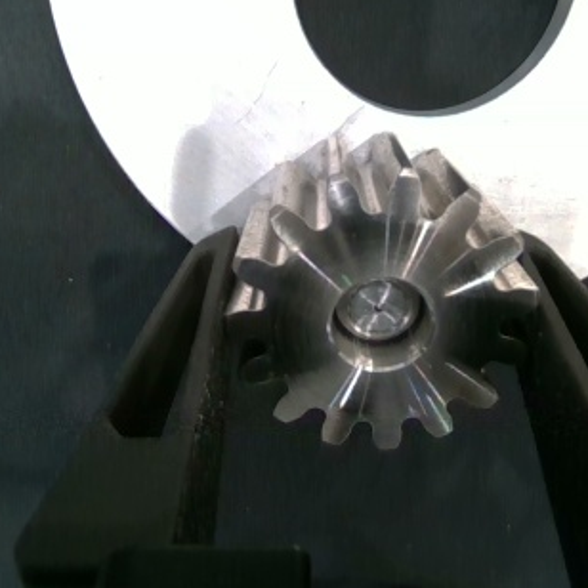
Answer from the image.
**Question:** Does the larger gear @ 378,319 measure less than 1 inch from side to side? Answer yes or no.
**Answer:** no

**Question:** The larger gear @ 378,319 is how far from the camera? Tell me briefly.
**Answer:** About 4.0 inches.

